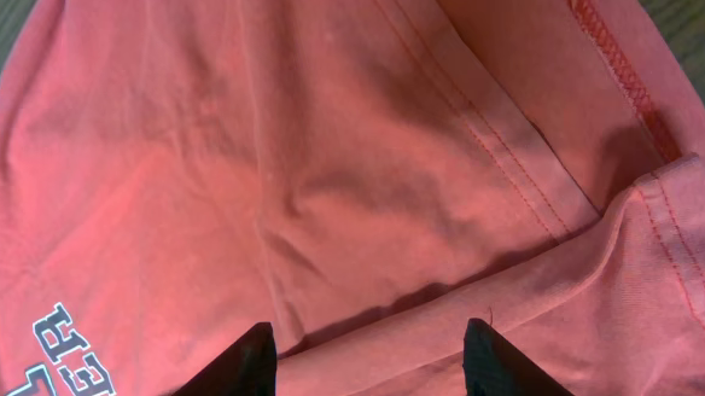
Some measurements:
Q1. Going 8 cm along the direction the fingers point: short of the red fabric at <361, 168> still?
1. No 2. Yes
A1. 2. Yes

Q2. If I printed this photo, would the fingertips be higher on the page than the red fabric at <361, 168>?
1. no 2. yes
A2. 1. no

